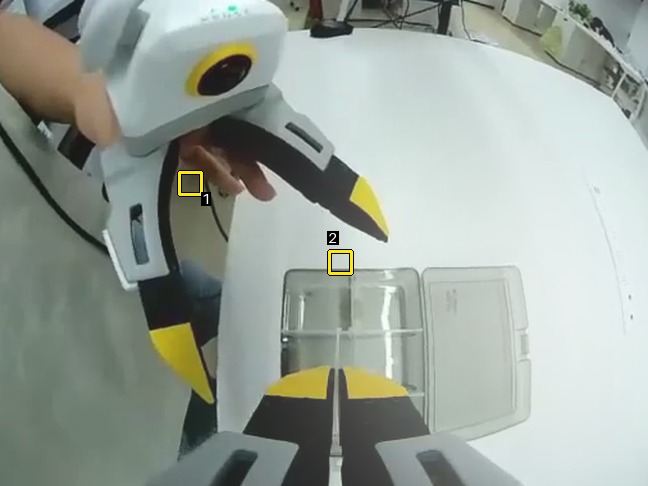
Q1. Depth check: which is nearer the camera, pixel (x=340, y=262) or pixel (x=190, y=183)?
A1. pixel (x=340, y=262)

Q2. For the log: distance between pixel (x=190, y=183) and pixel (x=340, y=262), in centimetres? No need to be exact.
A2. 133 centimetres

